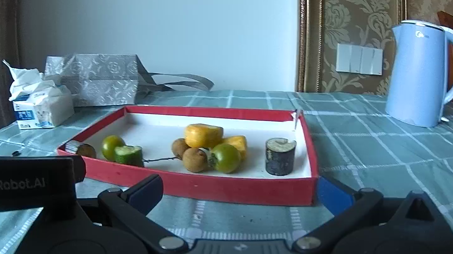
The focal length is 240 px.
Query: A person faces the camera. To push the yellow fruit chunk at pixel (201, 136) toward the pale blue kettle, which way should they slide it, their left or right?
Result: left
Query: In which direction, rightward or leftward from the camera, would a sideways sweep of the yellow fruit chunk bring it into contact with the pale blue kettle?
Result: rightward
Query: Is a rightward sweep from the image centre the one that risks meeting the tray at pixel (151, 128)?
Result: no
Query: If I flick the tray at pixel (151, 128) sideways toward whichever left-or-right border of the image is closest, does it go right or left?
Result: left
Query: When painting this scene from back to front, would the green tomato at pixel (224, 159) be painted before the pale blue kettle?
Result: no
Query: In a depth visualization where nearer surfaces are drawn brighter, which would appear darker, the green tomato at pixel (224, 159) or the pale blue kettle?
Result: the pale blue kettle
